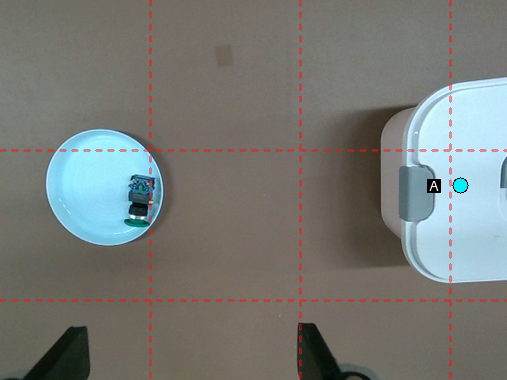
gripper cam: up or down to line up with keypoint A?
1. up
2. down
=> 1. up
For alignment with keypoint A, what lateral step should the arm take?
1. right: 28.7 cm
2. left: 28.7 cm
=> 1. right: 28.7 cm
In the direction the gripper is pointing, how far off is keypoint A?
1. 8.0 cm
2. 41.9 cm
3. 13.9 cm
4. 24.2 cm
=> 4. 24.2 cm
